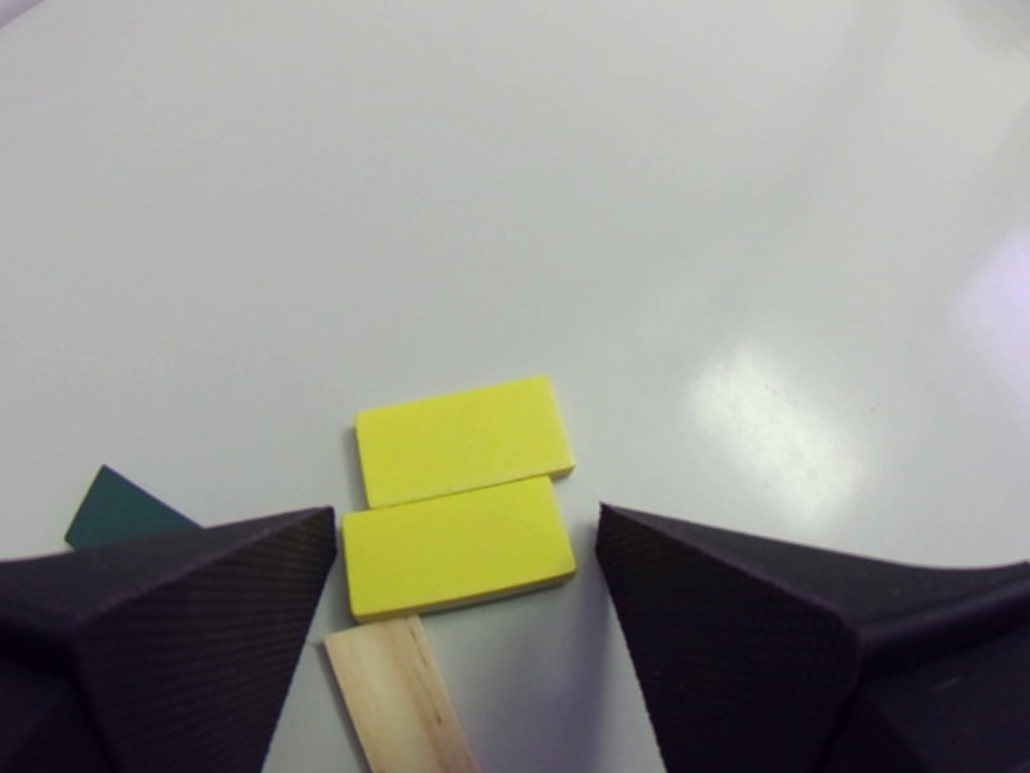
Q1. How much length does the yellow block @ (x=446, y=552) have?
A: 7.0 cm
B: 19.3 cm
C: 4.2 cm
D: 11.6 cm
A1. C: 4.2 cm

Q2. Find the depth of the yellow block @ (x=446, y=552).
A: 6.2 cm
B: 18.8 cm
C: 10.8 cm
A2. C: 10.8 cm

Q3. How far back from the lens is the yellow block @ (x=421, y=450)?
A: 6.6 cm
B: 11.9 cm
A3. B: 11.9 cm

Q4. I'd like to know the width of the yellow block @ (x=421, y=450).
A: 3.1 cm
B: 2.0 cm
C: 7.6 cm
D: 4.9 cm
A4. B: 2.0 cm

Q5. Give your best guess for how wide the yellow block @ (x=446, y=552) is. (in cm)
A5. 2.1 cm

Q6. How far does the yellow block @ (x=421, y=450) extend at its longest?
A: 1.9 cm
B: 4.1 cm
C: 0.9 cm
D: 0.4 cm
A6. B: 4.1 cm

